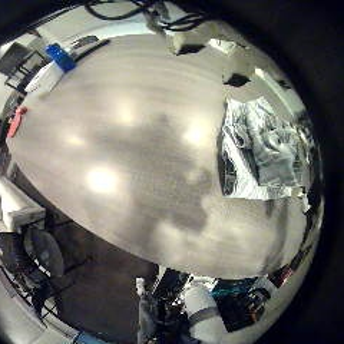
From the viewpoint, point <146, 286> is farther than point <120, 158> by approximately 0.512 m.
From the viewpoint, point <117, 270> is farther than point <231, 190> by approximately 0.536 m.
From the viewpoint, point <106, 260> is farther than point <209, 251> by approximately 0.529 m.
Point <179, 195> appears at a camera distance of 0.221 m.
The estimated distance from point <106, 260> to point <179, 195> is 1.212 m.
